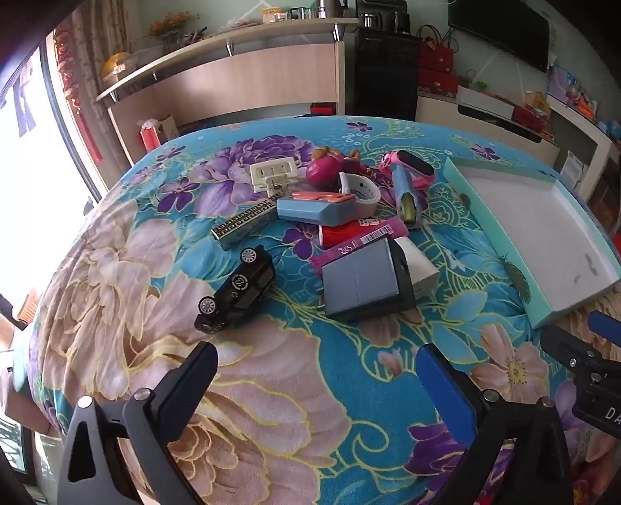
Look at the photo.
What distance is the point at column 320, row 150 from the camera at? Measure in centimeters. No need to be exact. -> 24 centimeters
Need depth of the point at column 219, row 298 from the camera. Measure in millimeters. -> 143 millimeters
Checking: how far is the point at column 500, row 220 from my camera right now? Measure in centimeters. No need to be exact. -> 22 centimeters
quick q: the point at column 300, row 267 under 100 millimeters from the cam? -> No
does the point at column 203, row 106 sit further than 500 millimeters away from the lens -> Yes
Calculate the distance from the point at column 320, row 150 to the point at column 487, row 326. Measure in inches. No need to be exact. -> 9 inches
